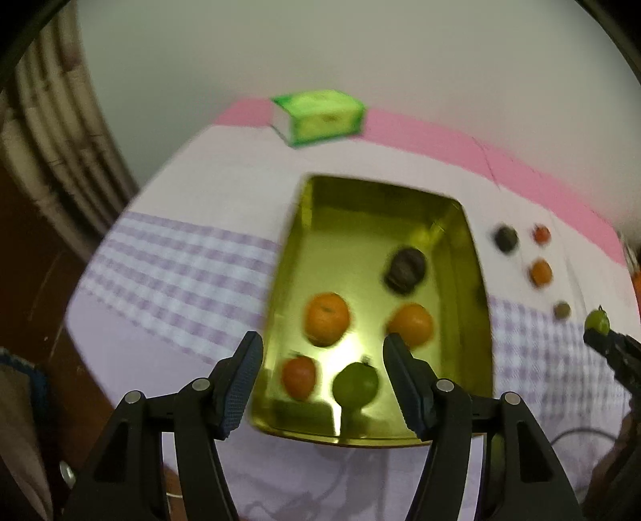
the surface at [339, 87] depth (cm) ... 42
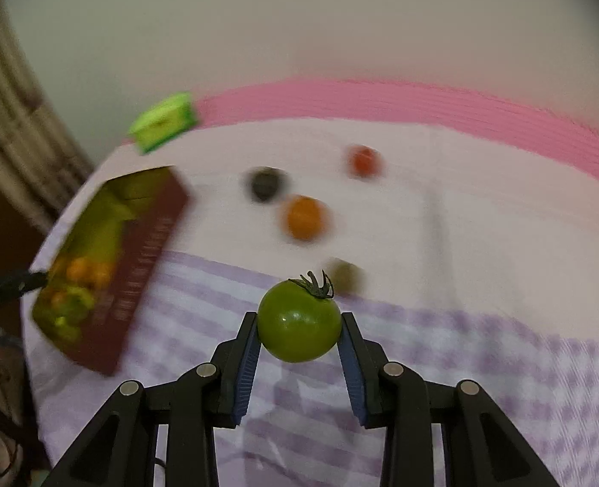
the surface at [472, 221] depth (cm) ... 20
